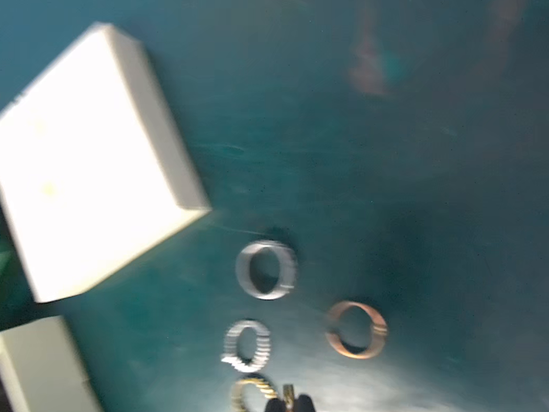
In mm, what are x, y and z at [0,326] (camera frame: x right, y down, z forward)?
(-161, 67, 206)

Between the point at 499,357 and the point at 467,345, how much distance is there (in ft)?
0.035

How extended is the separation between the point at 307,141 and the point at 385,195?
38 mm

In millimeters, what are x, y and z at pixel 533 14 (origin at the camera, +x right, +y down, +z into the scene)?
(89, -61, 123)

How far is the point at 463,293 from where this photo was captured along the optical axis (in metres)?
0.124

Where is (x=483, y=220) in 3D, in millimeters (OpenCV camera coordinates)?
(74, 5, 124)

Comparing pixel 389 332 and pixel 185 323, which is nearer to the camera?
pixel 389 332

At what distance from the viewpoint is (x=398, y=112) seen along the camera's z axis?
5.38 inches

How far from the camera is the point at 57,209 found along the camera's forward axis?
0.164 metres

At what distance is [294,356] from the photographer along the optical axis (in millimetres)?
144

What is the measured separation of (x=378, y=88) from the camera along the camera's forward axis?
140 millimetres

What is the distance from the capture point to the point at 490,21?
0.128 metres

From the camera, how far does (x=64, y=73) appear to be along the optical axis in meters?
0.167

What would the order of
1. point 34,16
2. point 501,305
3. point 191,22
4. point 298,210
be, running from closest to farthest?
point 501,305
point 298,210
point 191,22
point 34,16

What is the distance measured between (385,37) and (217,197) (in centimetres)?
9.2

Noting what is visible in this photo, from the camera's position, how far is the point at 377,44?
0.141 metres

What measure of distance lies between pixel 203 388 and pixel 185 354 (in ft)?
0.054

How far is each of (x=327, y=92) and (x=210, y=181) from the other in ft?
0.206

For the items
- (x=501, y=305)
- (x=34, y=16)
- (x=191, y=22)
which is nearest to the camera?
(x=501, y=305)

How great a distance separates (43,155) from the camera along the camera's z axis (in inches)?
6.63

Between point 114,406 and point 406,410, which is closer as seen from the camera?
point 406,410

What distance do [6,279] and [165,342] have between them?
10.5 centimetres
